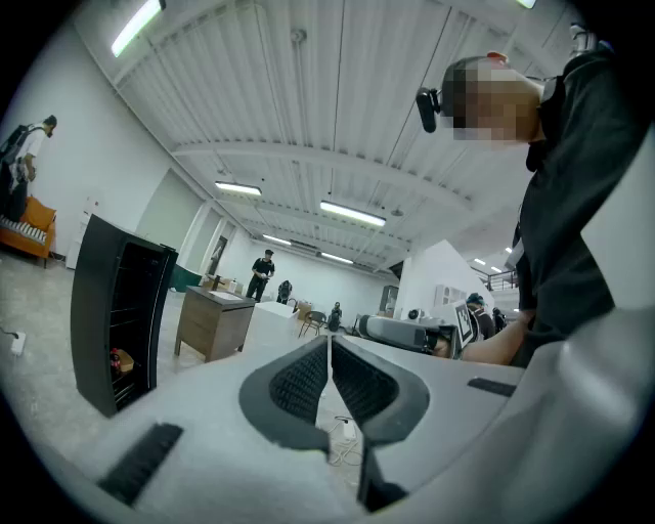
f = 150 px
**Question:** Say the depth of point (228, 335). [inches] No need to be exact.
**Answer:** approx. 54 in

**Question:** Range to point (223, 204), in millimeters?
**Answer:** approx. 4064 mm

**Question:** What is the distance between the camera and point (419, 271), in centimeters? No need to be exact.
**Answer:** approx. 331 cm

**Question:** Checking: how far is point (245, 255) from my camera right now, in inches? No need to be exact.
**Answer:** approx. 199 in

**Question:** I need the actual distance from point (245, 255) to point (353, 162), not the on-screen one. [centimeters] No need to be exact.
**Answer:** approx. 473 cm

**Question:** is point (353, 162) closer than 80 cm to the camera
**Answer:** no

